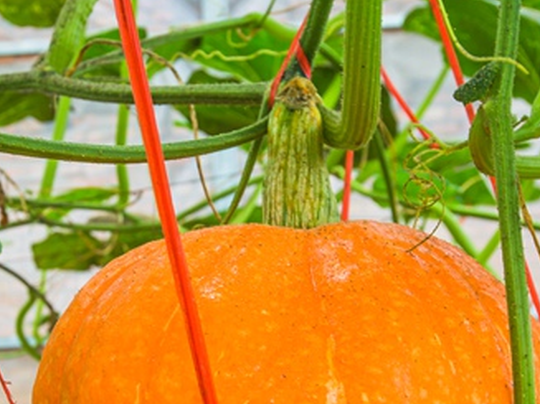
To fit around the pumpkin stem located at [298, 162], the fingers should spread 3.2 cm.
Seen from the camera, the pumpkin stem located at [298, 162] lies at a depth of 88.9 cm.
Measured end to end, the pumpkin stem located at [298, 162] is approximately 8.4 cm.
